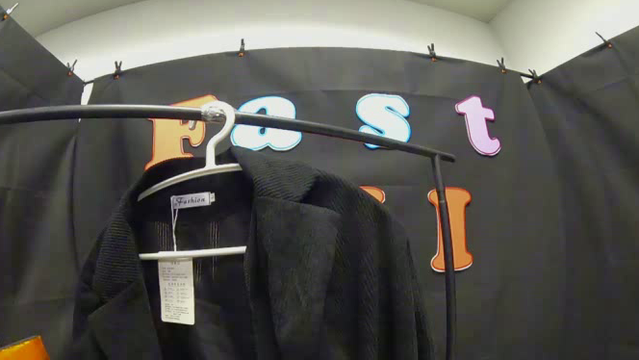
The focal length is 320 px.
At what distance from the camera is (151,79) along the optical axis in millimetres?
1097

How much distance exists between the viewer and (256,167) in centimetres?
30.5

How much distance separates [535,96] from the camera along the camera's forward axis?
1.18 meters

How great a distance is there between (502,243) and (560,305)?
449mm

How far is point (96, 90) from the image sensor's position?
106.1 centimetres

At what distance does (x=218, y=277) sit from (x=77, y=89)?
1.28 metres

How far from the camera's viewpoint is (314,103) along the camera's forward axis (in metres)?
1.09

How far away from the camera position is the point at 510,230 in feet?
3.17

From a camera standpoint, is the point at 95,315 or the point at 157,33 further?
the point at 157,33

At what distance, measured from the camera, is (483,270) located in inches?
36.36

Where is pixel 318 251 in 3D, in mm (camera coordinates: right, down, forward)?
(-1, 68, 250)

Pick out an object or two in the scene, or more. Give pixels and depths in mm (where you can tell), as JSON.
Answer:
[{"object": "hanger", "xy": [208, 169]}, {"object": "jacket", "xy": [293, 316], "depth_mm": 227}, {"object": "black rail", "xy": [81, 114], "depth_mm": 274}]

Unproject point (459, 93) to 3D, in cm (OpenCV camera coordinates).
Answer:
(57.0, -42.9, 114.4)

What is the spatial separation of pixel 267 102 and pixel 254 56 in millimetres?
291

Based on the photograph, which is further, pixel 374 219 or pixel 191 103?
pixel 191 103

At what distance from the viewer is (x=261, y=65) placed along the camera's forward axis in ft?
3.79

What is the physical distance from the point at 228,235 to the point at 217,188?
0.06m

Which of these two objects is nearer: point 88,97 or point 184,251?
point 184,251
